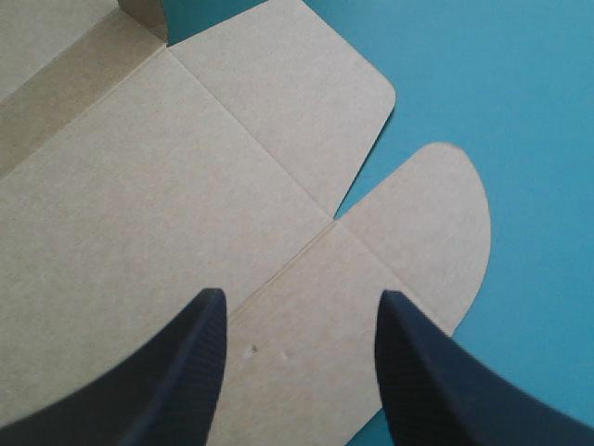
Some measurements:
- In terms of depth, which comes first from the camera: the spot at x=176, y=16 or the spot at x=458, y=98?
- Between the spot at x=176, y=16 and the spot at x=458, y=98, the one more in the foreground is the spot at x=458, y=98.
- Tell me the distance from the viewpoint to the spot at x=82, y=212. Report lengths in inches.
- The range from the camera to the spot at x=82, y=212 is 12.5 inches.
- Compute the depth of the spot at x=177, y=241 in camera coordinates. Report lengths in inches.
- The photo places the spot at x=177, y=241 at a depth of 11.8 inches.
